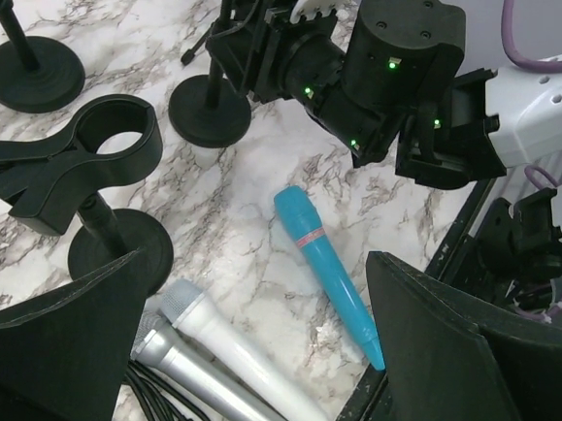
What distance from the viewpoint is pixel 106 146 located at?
1.531 feet

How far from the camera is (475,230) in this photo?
0.551 m

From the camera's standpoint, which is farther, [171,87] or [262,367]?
[171,87]

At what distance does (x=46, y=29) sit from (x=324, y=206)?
446 mm

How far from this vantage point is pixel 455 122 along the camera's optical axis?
0.287 m

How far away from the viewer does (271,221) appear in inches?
18.98

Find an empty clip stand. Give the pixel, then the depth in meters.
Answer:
(71, 160), 0.210 meters

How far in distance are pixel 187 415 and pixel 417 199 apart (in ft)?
1.327

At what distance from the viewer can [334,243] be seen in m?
0.491

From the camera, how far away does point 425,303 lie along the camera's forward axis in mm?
93

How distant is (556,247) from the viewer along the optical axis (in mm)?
406

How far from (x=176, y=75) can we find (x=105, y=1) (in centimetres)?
15.9

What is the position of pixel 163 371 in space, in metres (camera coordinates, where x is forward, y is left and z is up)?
(0.365, 0.114, -0.156)

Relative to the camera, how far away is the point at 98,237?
32.4cm

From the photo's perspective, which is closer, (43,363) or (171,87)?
(43,363)

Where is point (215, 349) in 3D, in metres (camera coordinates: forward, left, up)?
(0.382, 0.066, -0.141)

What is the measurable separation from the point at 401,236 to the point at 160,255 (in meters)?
0.314

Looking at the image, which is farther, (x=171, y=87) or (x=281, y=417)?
(x=171, y=87)
